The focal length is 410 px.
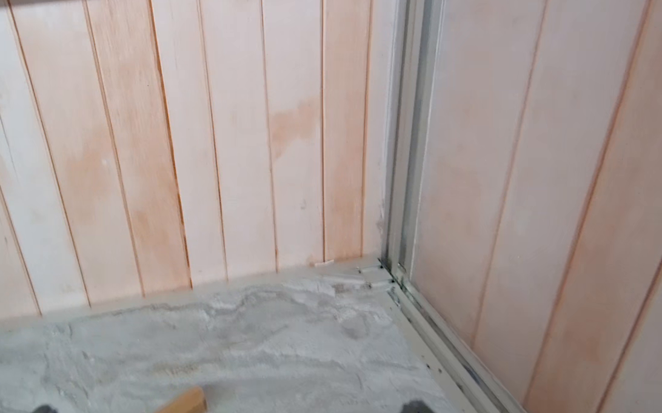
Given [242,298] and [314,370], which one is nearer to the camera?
[314,370]

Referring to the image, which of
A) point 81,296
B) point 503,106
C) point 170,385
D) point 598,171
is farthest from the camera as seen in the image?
point 81,296

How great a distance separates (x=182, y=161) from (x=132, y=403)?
0.813 ft

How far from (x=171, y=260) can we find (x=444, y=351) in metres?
0.329

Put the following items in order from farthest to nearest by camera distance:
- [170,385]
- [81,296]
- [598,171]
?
[81,296] > [170,385] > [598,171]

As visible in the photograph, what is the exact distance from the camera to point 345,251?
58.8 cm

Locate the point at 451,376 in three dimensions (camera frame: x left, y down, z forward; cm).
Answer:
(-10.8, 15.2, 43.2)

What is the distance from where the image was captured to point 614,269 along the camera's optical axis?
0.357m

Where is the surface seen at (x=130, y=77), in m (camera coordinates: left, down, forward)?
(0.219, -0.133, 0.405)

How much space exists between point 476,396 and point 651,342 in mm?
136

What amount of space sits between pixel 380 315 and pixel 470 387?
0.104 metres

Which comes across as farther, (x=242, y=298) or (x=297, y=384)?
(x=242, y=298)

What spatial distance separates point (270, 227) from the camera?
53.3 cm

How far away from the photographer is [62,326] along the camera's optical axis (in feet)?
1.403

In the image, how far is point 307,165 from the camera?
52.0 cm

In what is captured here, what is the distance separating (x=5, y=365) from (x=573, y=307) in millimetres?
544

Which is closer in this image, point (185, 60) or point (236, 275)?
point (185, 60)

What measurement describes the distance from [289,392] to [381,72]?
13.66 inches

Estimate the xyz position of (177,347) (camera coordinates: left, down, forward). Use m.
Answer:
(0.167, 0.143, 0.418)

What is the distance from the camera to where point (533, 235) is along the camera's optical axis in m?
0.414

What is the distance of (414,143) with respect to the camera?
51.9cm

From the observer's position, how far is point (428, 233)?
1.787 ft

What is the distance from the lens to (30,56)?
1.187 ft
